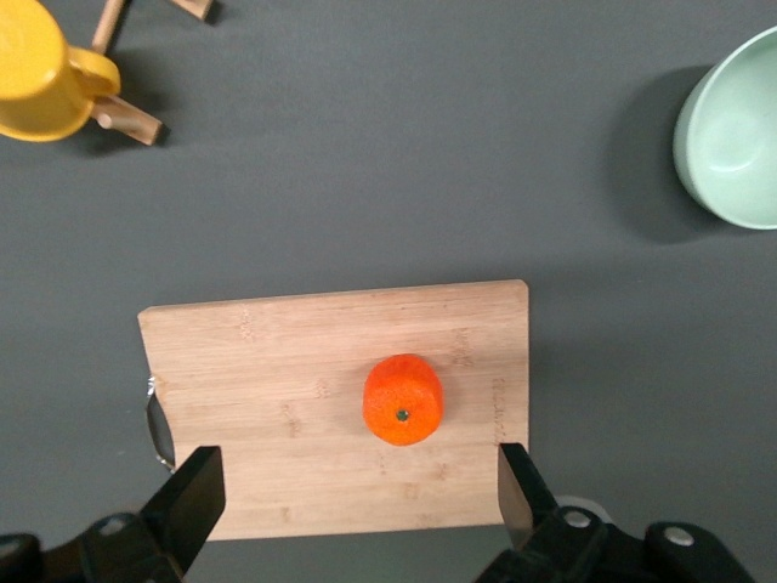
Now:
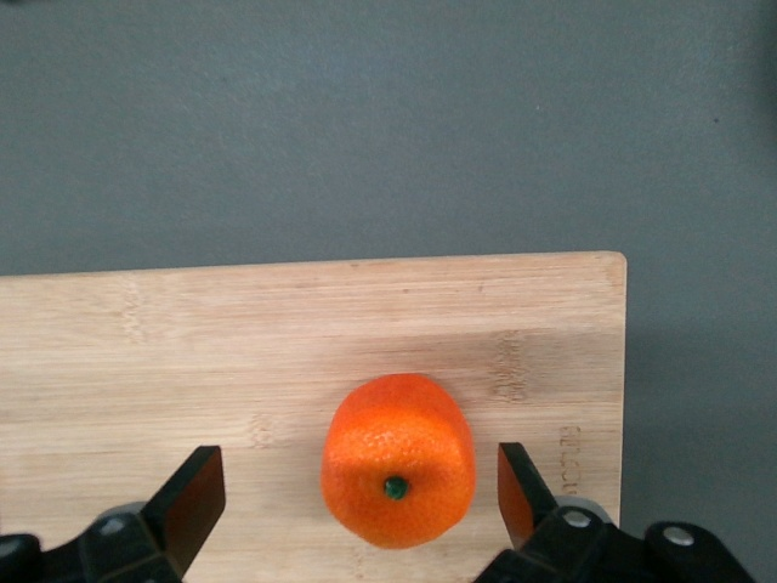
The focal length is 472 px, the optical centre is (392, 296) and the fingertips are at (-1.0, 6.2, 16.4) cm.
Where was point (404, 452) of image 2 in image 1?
[406, 398]
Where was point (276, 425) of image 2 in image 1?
[331, 385]
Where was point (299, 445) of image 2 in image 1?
[344, 395]
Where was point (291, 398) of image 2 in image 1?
[339, 370]
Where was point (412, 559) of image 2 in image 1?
[411, 454]
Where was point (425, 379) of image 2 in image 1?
[415, 357]
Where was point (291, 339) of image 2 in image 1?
[338, 337]
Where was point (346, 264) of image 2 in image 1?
[368, 294]
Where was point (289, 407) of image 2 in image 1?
[338, 374]
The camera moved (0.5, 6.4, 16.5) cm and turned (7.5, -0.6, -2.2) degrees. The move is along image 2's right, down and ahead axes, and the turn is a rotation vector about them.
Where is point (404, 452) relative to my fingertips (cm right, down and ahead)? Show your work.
Match in image 1: (406, 398)
Lens distortion: small, but the shift is too small to rely on once the turn is undone
Depth ≈ 17.9 cm
Right of the camera = (x - centre x) × depth / focal length = (404 - 392) × 17.9 / 472 = 0.5 cm
Down from the camera = (y - centre y) × depth / focal length = (452 - 296) × 17.9 / 472 = 5.9 cm
From the fingertips = (right, down, depth) - fingertips = (0.5, 5.9, 17.9) - (-1.0, 6.2, 16.4) = (1.5, -0.3, 1.5) cm
Between the fingers? maybe
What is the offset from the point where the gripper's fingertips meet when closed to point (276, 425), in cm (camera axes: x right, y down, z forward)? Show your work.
Match in image 1: (331, 385)
Lens distortion: small
Corrected for the turn = (331, 385) rotated by (-7.5, 0.6, 2.2) degrees = (329, 448)
Parallax in x = 329 - 276 = 53 px
Pixels from centre = 329 - 392 = -63 px
Depth = (focal length × move right - pixels from centre × move ahead) / parallax = (472 × 0.5 - (-63) × 16.5) / 53 = (236 - (-1039.5)) / 53 = 1275.5 / 53 = 24.1 cm
Right of the camera = (x - centre x) × depth / focal length = (276 - 392) × 24.1 / 472 = -5.9 cm
Down from the camera = (y - centre y) × depth / focal length = (425 - 296) × 24.1 / 472 = 6.6 cm
From the fingertips = (right, down, depth) - fingertips = (-5.9, 6.6, 24.1) - (-1.0, 6.2, 16.4) = (-4.9, 0.4, 7.7) cm
Between the fingers? no
